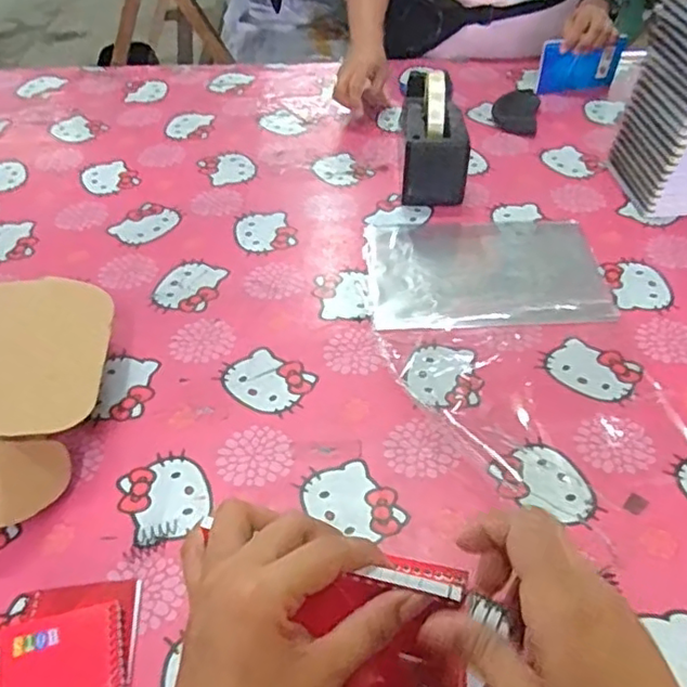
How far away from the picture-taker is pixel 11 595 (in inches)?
19.38

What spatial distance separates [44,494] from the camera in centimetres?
52.0

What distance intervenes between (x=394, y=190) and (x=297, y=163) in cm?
15.0

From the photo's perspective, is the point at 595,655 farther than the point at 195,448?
No

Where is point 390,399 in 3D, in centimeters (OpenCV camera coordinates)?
(4.5, 5.3, 61.3)

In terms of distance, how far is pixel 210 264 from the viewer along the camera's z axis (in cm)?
76.1

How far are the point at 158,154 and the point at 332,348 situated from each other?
18.54 inches

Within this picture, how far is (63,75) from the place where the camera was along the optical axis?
112.0 centimetres

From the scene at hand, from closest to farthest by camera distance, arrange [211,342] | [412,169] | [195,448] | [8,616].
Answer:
[8,616] < [195,448] < [211,342] < [412,169]

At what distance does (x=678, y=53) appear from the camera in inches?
27.55

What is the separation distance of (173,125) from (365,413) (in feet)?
2.051

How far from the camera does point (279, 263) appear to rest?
0.761 metres

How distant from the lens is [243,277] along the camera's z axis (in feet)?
2.434

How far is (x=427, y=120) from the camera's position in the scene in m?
0.792

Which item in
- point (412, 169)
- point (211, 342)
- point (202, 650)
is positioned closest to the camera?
point (202, 650)

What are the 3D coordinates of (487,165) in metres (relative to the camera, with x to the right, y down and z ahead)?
(0.200, -0.248, 0.897)

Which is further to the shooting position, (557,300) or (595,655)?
(557,300)

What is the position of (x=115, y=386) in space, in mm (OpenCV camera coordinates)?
(-225, 42, 634)

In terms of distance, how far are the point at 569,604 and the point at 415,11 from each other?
110.0 cm

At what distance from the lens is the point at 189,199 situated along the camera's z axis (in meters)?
0.846

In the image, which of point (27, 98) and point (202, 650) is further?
point (27, 98)

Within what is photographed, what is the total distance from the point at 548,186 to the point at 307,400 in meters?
0.470

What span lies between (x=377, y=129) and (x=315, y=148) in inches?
4.16
